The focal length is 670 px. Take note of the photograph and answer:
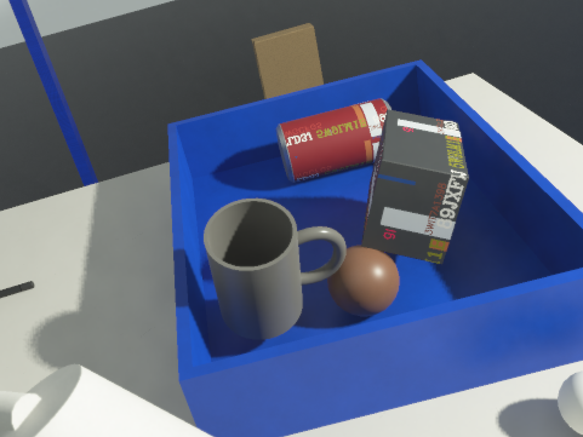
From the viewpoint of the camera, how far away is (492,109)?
799 mm

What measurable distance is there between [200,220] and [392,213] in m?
0.262

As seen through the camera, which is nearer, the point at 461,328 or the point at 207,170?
the point at 461,328

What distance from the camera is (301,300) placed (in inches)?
20.70

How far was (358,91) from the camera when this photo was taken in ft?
2.520

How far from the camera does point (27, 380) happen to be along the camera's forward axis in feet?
1.837

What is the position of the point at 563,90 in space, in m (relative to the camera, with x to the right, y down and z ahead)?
(1.044, -0.496, 2.626)

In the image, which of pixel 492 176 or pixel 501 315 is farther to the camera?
pixel 492 176

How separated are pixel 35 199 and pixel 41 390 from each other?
2.675 metres

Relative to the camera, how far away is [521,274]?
1.826 ft

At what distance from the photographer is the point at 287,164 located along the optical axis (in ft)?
2.302

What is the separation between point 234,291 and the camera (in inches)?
18.66

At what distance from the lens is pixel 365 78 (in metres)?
0.761

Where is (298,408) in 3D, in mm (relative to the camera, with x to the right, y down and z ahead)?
(5, 128, 457)

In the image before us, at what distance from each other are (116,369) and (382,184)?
0.868ft

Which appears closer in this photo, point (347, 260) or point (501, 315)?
point (501, 315)

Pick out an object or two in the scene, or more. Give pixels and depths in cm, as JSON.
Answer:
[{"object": "can", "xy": [331, 139], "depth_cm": 69.8}, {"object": "mug", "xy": [268, 286], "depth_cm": 46.9}]

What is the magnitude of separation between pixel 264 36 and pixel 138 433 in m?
2.602
